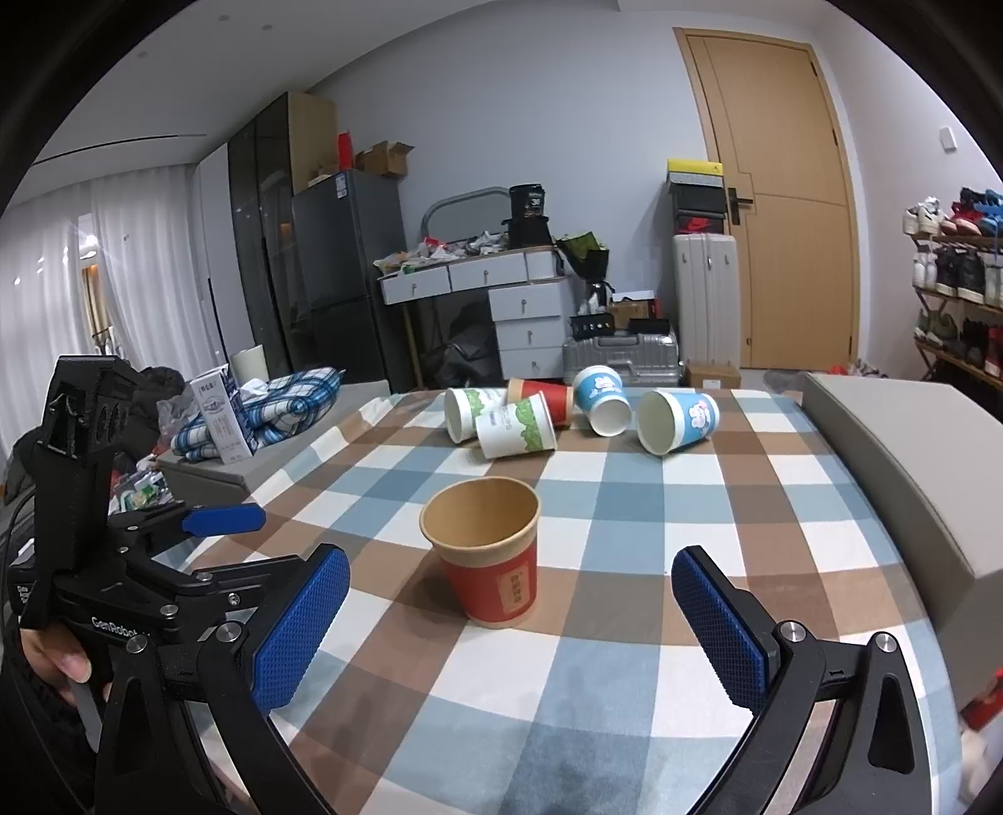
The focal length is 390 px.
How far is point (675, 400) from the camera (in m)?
0.38
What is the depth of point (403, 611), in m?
0.25
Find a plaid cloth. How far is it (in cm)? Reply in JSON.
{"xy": [597, 706], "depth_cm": 17.0}
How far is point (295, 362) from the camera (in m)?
2.39
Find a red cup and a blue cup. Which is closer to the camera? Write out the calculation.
Red cup: pixel (478, 525), depth: about 25.6 cm
Blue cup: pixel (674, 420), depth: about 37.2 cm
Compare the depths: 25.6 < 37.2
Closer to the camera: red cup
